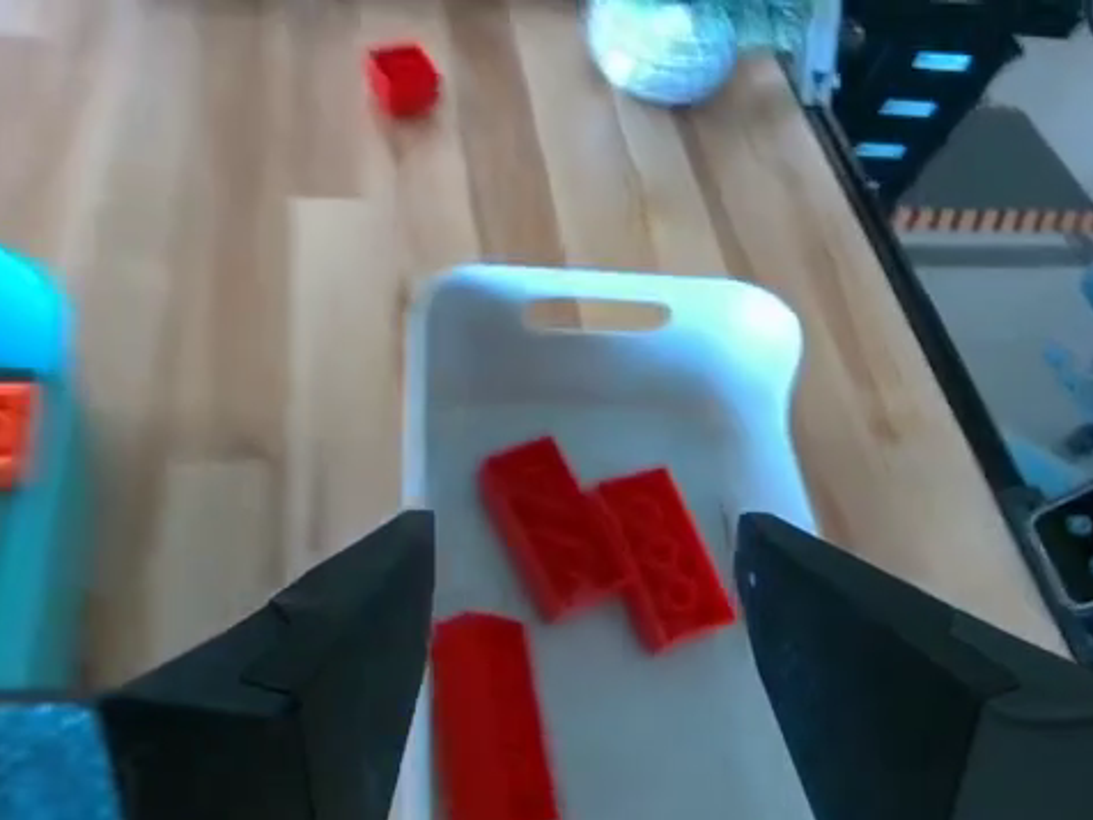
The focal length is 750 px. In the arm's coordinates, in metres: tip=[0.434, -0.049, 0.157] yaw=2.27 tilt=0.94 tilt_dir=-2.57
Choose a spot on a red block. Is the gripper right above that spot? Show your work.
Red block: pixel (487, 713)
Where the gripper would land: (489, 733)
Error right in the picture ≈ -0.001 m
Error up in the picture ≈ 0.006 m
Picture right, in the arm's axes = (cos(yaw), sin(yaw)) = (cos(2.27), sin(2.27)) = (-0.644, 0.765)
Picture up, in the arm's axes = (-sin(yaw), cos(yaw)) = (-0.765, -0.644)
Move = error right * picture right + error up * picture up = -0.001 * (-0.644, 0.765) + 0.006 * (-0.765, -0.644) = (-0.004, -0.005) m
Target = tip + move = (0.434, -0.049) + (-0.004, -0.005) = (0.430, -0.054) m
Length of the move = sqrt((-0.004)^2 + (-0.005)^2) = 0.006 m
Lined up (within 0.02 m)? 0.006 < 0.02, so yes
